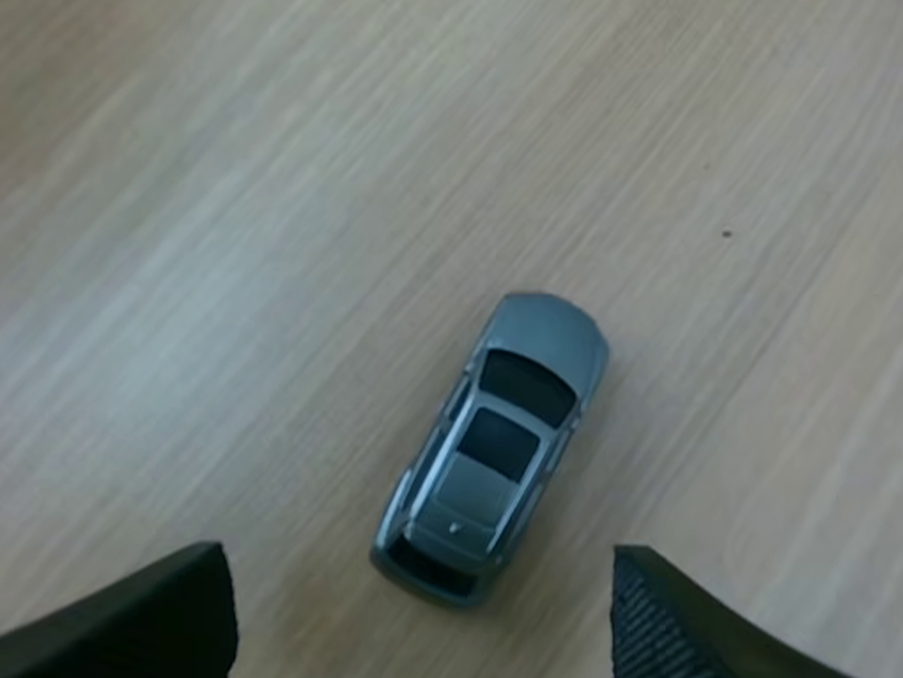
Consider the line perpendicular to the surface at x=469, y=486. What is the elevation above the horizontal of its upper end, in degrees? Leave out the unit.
86
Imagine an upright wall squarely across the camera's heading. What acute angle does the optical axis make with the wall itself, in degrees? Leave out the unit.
16
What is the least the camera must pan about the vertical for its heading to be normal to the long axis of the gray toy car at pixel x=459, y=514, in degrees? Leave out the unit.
61
